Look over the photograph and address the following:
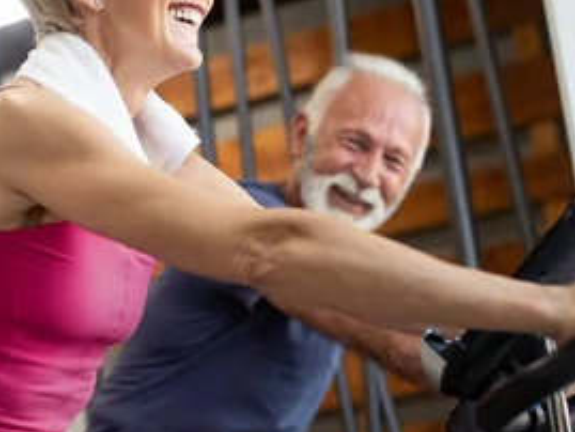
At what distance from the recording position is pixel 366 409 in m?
2.82

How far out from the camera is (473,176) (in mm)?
3217

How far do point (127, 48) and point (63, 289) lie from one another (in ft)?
1.12

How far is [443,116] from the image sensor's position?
2.69m

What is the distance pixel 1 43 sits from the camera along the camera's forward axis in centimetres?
367

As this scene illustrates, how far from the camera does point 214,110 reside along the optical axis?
367 centimetres

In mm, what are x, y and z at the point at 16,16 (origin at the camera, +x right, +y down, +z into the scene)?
(-773, -569, 3578)

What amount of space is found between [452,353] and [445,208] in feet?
7.04

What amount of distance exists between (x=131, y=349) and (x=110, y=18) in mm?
674

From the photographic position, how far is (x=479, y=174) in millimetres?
3209

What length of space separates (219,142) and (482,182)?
0.84 metres

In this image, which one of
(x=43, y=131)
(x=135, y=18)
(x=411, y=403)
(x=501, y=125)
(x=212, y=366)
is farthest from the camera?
(x=411, y=403)

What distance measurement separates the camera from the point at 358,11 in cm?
349

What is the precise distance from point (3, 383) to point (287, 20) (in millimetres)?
2478

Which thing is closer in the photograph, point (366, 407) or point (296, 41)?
point (366, 407)

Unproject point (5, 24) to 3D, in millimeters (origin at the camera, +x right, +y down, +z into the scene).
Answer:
(-814, -552, 3624)

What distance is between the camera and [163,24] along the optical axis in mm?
1460

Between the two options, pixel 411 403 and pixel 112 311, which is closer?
pixel 112 311

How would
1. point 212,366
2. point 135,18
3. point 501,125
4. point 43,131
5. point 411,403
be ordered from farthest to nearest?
point 411,403 → point 501,125 → point 212,366 → point 135,18 → point 43,131

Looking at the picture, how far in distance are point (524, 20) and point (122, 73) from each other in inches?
77.1

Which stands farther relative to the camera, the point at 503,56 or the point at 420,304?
the point at 503,56

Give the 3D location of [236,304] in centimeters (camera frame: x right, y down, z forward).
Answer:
(-8, 13, 188)

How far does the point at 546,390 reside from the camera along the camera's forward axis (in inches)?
39.6
